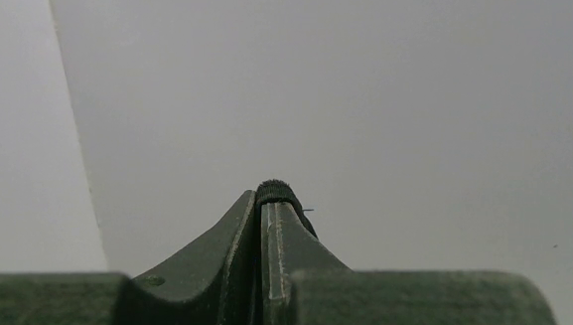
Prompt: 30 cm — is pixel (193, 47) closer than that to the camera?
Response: no

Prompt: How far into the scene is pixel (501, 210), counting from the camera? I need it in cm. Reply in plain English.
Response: Roughly 46.5 cm from the viewpoint.

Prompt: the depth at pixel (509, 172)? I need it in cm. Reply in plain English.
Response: Its depth is about 45.1 cm.

